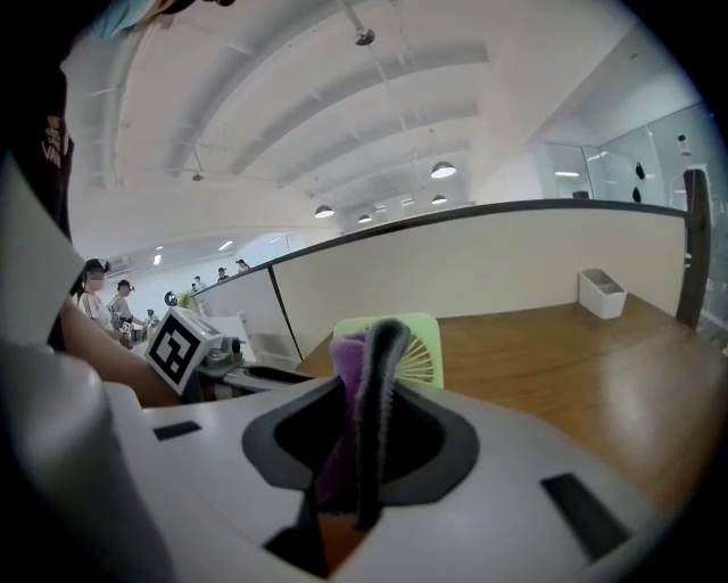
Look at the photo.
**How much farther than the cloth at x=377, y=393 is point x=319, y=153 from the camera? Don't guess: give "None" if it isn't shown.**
132.5in.

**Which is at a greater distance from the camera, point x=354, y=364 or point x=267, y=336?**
Point x=267, y=336.

